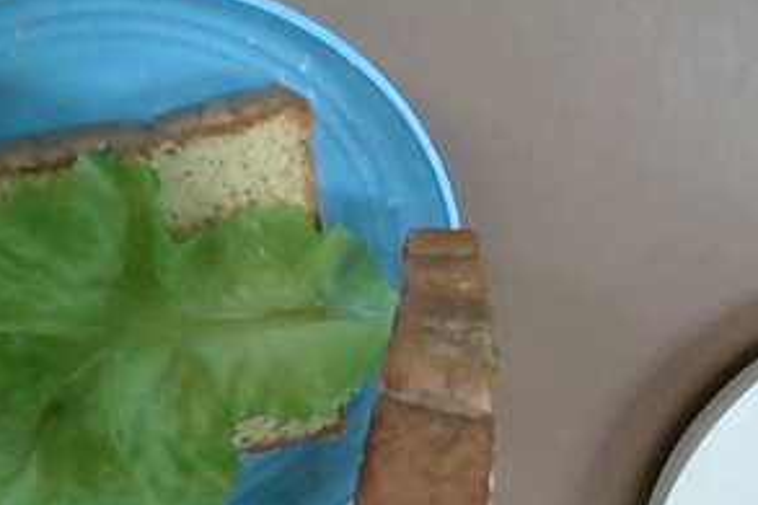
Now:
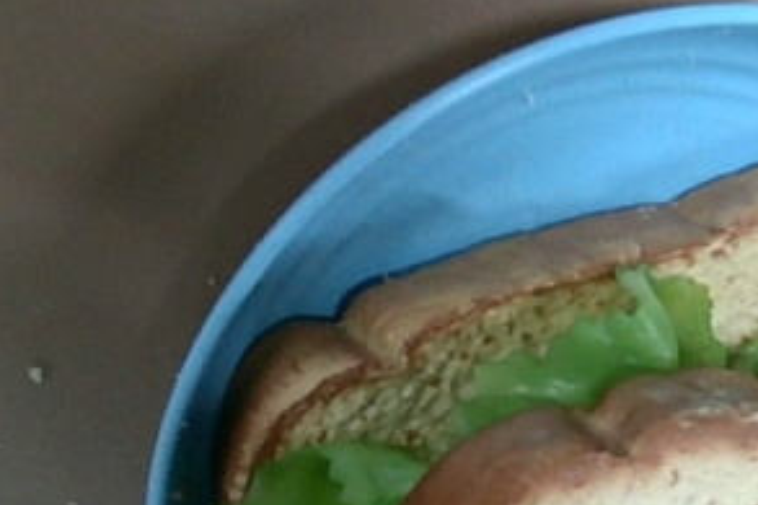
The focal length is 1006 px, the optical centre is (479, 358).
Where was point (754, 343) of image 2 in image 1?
[215, 224]
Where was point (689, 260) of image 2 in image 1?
[146, 156]
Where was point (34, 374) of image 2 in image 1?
out of view
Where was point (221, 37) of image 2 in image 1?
out of view
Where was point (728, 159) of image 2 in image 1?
[194, 90]
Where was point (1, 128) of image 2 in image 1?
out of view
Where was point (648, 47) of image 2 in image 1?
out of view
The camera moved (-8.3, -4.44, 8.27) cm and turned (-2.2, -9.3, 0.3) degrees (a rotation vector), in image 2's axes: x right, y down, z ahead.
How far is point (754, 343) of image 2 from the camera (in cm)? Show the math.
In image 1: (215, 224)
Lens distortion: small
Without the rotation = (215, 224) rotated by (2.2, 9.3, -0.3) degrees = (382, 190)
Shift in x = 382 - 754 = -372 px
Pixels from centre = 382 - 479 = -97 px
Depth = (focal length * move right - pixels from centre * move ahead) / shift = (1006 * (-8.3) - (-97) * 8.27) / (-372) = (-8349.8 - (-802.19)) / (-372) = -7547.61 / (-372) = 20.3 cm
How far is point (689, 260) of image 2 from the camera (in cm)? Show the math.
In image 1: (146, 156)
Lens distortion: small
Without the rotation = (146, 156) rotated by (2.2, 9.3, -0.3) degrees = (316, 125)
Shift in x = 316 - 689 = -373 px
Pixels from centre = 316 - 479 = -163 px
Depth = (focal length * move right - pixels from centre * move ahead) / shift = (1006 * (-8.3) - (-163) * 8.27) / (-373) = (-8349.8 - (-1348.01)) / (-373) = -7001.79 / (-373) = 18.8 cm
